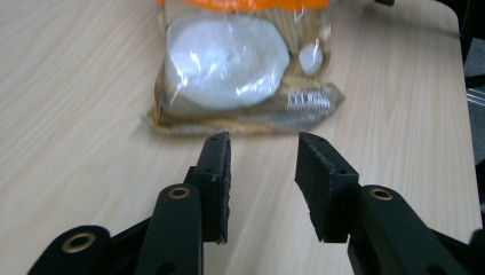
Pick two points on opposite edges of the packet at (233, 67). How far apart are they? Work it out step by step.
True span ≈ 13.1 cm
Edge pixels: (161, 67), (325, 67)
Apparent span = 325 - 161 = 164 px
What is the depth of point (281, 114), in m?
0.173
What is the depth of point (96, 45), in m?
0.211
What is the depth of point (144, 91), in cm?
19.1
